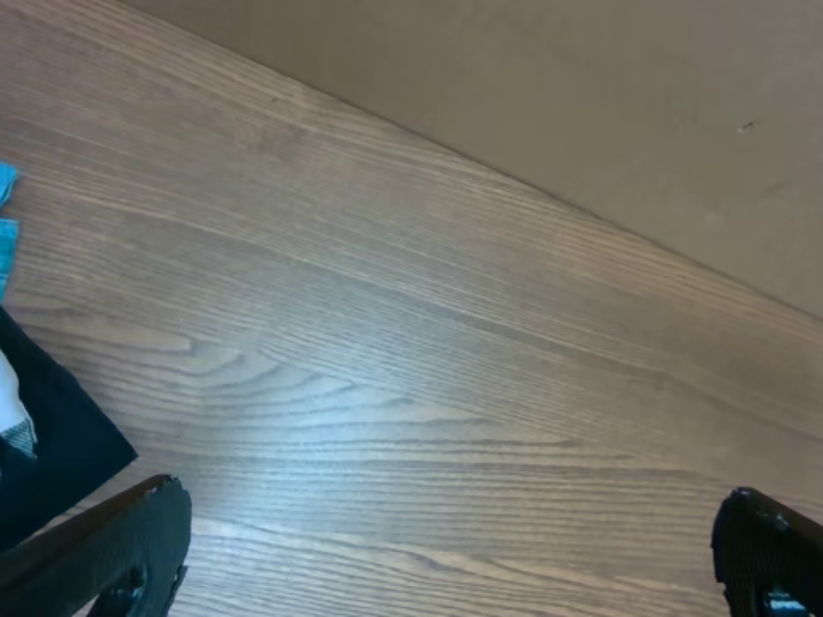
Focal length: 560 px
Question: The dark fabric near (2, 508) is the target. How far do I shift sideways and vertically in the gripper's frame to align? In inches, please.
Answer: 10.7 inches left / 7.1 inches down

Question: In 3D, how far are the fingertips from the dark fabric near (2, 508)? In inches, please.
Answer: 14.6 inches

